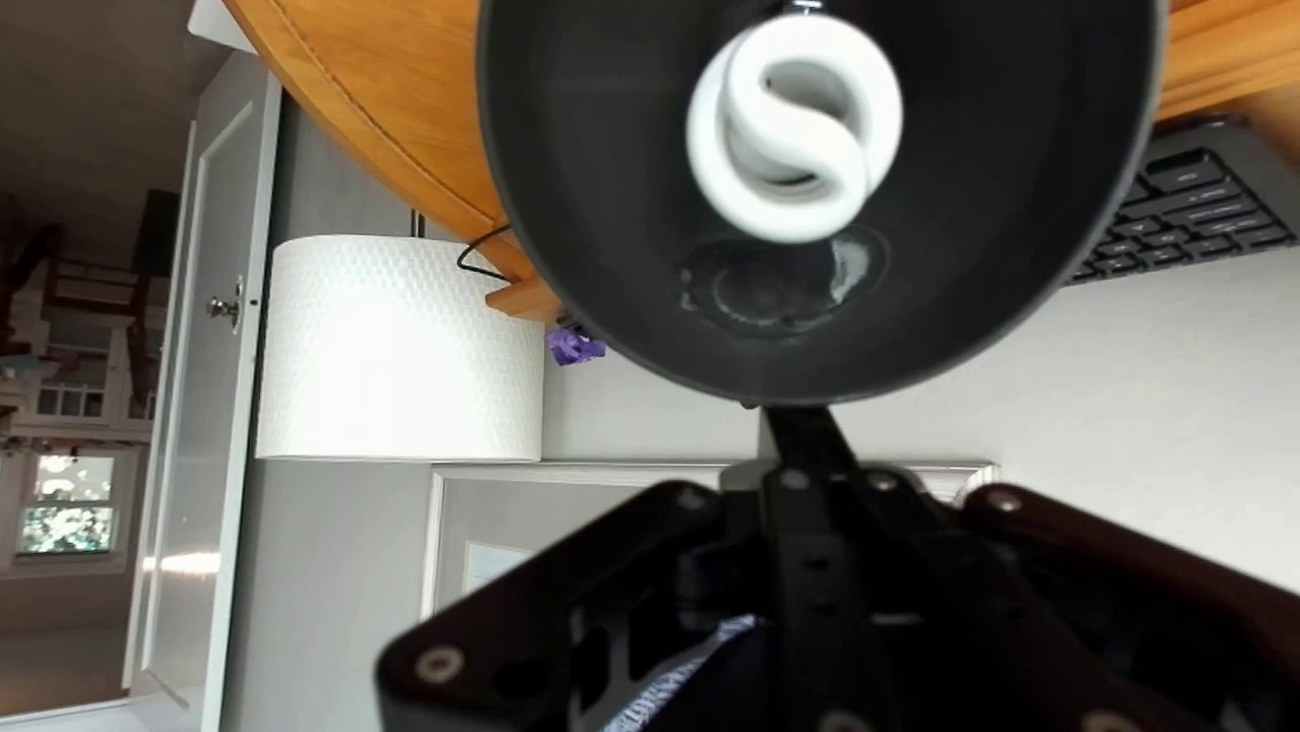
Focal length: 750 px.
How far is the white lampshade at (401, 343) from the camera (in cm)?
78.0
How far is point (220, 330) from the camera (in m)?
2.189
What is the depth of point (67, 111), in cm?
295.8
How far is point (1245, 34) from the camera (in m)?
0.245
